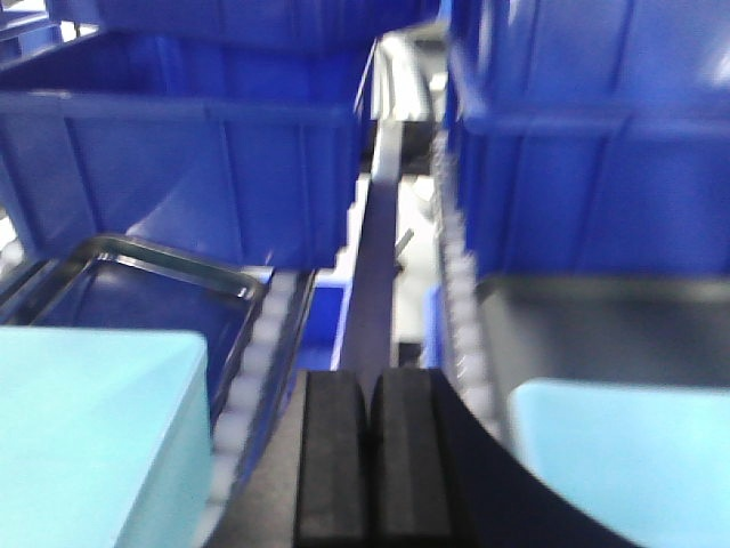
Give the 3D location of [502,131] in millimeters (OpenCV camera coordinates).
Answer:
(112, -101, 462)

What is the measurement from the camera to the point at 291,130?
0.462m

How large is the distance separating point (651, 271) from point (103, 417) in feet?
1.563

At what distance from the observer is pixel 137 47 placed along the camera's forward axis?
0.798m

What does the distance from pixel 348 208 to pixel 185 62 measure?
0.397 m

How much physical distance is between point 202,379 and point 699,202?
426 mm

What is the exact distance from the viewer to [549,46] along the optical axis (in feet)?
1.577

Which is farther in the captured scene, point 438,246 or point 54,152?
point 438,246

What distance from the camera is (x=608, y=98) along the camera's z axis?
19.52 inches

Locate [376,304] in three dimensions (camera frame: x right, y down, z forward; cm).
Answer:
(1.2, 4.6, 54.5)

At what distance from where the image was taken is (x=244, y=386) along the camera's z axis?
445mm

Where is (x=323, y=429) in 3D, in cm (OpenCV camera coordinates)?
(-0.7, 2.9, 9.4)

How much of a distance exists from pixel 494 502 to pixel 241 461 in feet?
1.147

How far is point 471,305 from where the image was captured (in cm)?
52.5

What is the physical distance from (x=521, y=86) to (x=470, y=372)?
25.6 centimetres

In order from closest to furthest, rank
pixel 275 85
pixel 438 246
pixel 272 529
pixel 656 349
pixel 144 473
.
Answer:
pixel 272 529, pixel 144 473, pixel 656 349, pixel 438 246, pixel 275 85

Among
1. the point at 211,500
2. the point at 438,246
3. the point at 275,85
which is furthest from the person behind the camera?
the point at 275,85

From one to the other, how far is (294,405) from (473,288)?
460 mm

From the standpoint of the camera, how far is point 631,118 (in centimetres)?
45.5

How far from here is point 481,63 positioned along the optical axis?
53.2cm

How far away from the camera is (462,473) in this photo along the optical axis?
8.0 cm

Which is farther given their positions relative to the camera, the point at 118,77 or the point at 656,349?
the point at 118,77
